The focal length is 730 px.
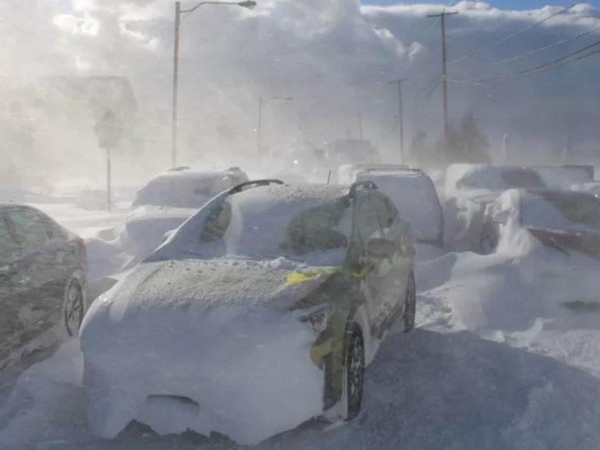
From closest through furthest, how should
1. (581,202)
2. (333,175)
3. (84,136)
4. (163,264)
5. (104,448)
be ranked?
(104,448) → (163,264) → (581,202) → (333,175) → (84,136)

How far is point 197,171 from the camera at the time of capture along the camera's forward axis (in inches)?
534

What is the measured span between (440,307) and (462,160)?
63.7 metres

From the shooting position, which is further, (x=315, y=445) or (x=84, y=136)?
(x=84, y=136)

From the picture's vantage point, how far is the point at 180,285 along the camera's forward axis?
455 cm

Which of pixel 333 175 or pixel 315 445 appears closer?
pixel 315 445

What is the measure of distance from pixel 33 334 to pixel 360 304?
266 centimetres

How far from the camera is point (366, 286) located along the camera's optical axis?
5.16 meters

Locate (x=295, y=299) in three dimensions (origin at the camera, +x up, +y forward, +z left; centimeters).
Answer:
(-44, 435, 2)

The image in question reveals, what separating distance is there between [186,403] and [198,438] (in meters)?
0.46

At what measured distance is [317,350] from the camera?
13.7ft

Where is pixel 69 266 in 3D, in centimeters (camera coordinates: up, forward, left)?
(-38, 680, 211)

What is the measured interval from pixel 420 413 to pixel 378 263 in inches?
48.8

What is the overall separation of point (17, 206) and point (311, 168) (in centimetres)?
2939

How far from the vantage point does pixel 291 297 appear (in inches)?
172

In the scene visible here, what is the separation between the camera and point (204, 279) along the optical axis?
4635 millimetres

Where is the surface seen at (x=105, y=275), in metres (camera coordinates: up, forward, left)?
(-0.69, 10.16, 2.66)

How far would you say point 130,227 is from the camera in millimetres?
11220

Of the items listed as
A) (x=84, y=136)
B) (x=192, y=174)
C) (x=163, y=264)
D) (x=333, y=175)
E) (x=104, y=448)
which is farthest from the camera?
(x=84, y=136)

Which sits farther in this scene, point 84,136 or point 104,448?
point 84,136

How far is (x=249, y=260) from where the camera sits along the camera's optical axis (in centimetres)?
513

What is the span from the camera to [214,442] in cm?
437

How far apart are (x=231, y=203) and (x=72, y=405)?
2012 millimetres
